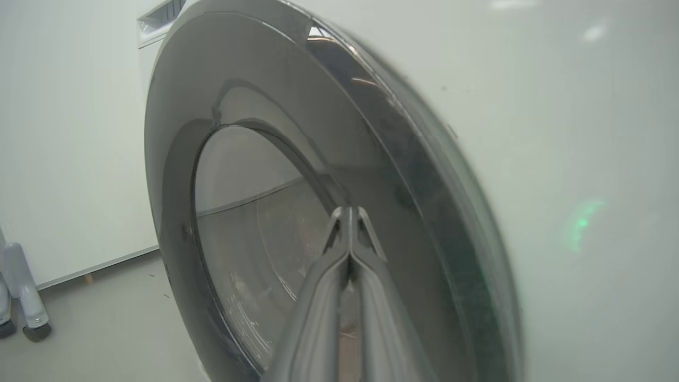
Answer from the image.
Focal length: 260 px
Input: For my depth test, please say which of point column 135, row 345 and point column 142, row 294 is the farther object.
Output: point column 142, row 294
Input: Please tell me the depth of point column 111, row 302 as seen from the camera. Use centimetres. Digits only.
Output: 85.1
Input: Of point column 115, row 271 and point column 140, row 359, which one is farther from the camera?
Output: point column 115, row 271
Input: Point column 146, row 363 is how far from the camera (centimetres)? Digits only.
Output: 64.4
